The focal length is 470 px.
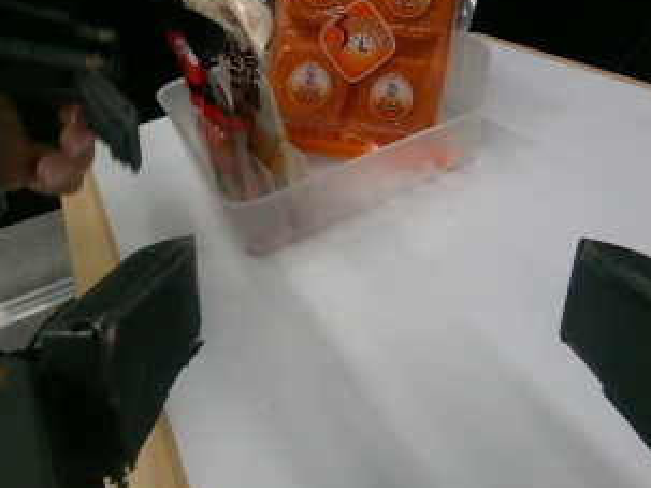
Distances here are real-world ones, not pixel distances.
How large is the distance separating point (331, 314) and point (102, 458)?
0.229 m

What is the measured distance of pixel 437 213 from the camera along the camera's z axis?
0.347 meters

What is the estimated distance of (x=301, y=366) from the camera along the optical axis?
261 mm

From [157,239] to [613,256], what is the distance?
346 mm

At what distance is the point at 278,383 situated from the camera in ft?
0.839

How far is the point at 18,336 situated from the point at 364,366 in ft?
4.234

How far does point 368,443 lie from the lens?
0.731 ft

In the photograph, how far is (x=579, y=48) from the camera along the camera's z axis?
1.419 metres

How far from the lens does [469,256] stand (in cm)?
30.7

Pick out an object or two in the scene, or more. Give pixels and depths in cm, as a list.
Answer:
- tray [351,168]: 32.1 cm

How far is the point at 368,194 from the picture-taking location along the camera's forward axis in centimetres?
34.9

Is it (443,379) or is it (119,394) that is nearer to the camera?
(119,394)

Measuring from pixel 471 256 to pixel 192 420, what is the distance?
0.196m

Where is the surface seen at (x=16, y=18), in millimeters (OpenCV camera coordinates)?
(-127, -93, 193)

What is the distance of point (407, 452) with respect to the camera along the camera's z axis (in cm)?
21.7

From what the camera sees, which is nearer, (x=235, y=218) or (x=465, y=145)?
(x=235, y=218)

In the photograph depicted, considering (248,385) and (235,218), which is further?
(235,218)

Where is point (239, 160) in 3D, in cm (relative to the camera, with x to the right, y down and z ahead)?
(-5.4, -5.3, 29.5)
